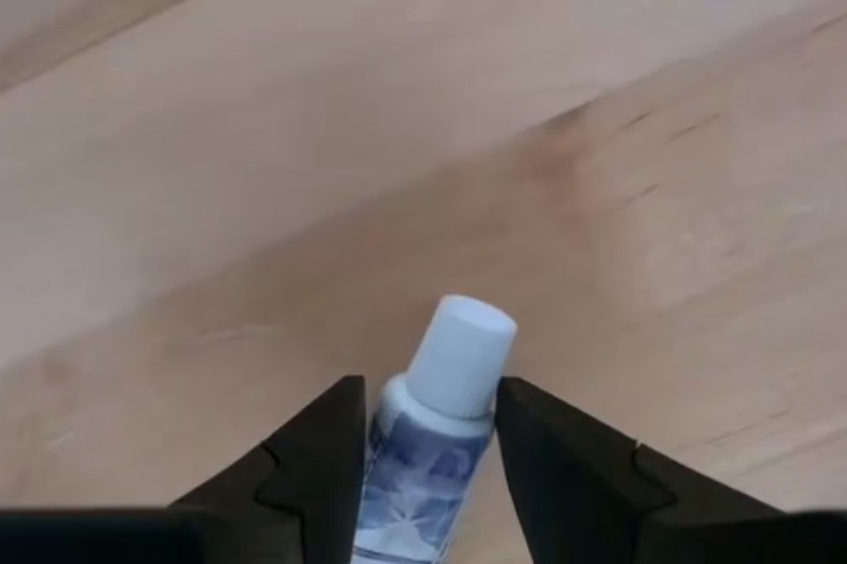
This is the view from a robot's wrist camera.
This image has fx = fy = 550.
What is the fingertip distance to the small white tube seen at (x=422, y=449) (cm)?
1.0 cm.
